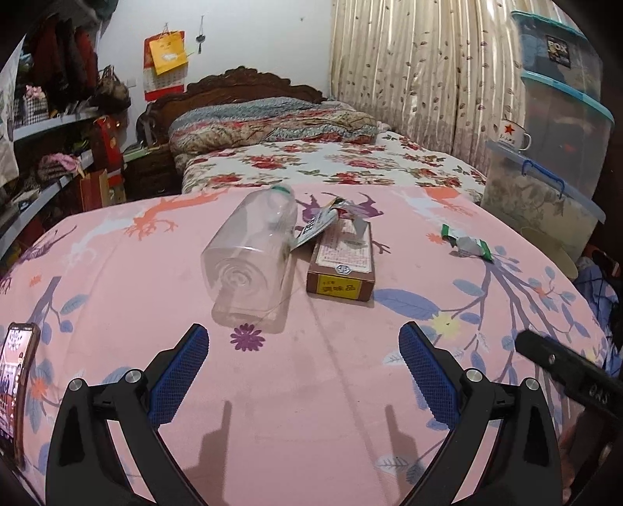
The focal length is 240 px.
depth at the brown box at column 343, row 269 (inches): 8.3
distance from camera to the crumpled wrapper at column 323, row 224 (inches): 9.5
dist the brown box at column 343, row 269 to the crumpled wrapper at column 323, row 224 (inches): 2.2
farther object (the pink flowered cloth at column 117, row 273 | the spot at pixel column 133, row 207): spot at pixel column 133, row 207
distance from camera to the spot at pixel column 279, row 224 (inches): 8.3
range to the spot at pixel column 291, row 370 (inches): 6.1
